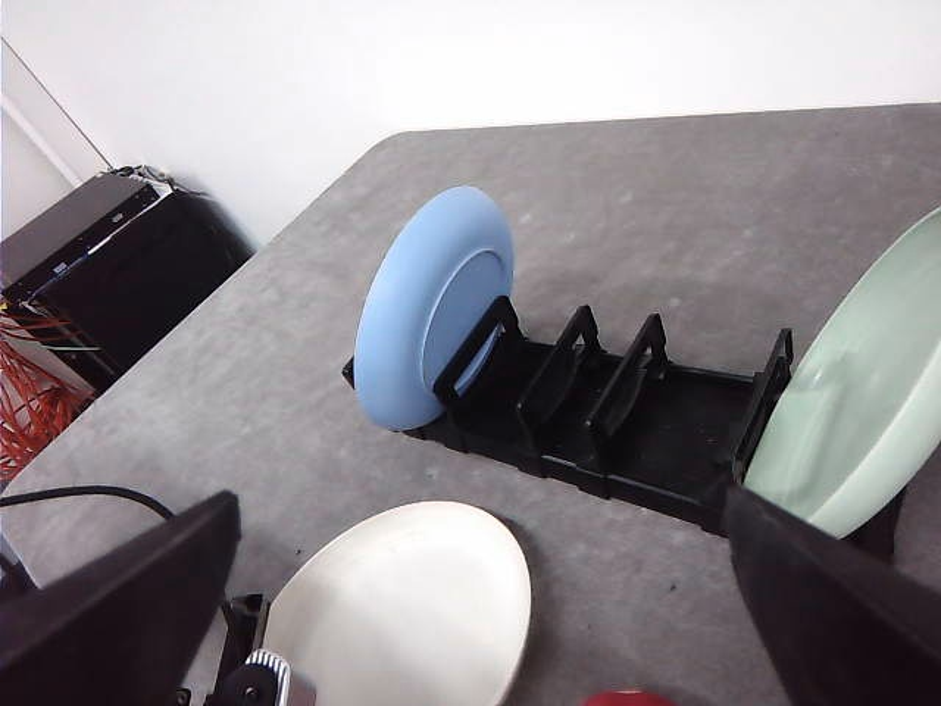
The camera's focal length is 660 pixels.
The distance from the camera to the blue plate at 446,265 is 0.459 m.
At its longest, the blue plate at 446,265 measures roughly 0.185 m.
